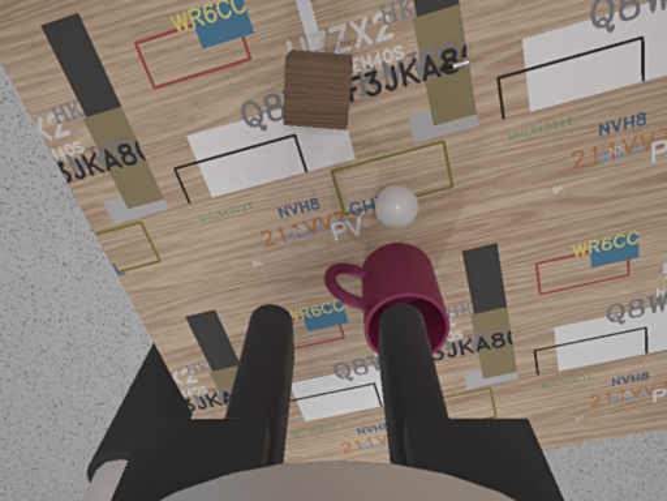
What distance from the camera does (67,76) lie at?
1.314 feet

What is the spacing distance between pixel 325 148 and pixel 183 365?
10.66 inches

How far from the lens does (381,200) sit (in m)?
0.417

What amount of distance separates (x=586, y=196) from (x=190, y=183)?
1.099ft

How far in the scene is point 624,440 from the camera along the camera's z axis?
146.4 centimetres

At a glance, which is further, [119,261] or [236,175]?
[119,261]

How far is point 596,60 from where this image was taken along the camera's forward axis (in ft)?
1.276

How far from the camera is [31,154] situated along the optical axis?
111.0 centimetres

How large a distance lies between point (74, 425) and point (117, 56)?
4.534ft

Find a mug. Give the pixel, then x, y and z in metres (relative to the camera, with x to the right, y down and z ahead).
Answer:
[392,281], at (0.046, 0.024, 0.405)

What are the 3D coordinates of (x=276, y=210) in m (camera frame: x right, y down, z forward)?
(-0.049, -0.034, 0.449)

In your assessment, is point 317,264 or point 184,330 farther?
point 184,330

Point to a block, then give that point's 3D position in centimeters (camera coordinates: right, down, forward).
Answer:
[317,89], at (-1.1, -11.1, 35.7)

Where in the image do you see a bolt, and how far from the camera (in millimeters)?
[455, 65], 386 millimeters

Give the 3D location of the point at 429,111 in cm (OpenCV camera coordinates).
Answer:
(7.5, -10.9, 40.8)

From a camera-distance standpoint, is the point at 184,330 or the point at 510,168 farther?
the point at 184,330

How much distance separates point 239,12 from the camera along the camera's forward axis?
1.240ft

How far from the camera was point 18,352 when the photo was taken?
1.357 m

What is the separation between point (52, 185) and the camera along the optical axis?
114.2 cm

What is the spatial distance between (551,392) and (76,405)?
52.40 inches

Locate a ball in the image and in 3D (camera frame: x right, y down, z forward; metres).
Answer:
(396, 206), at (0.050, -0.034, 0.409)
